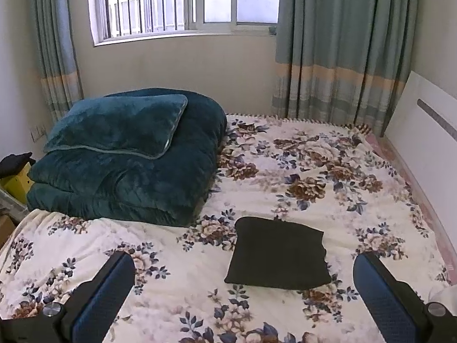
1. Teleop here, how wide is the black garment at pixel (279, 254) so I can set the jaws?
approximately 299 millimeters
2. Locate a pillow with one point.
(118, 125)
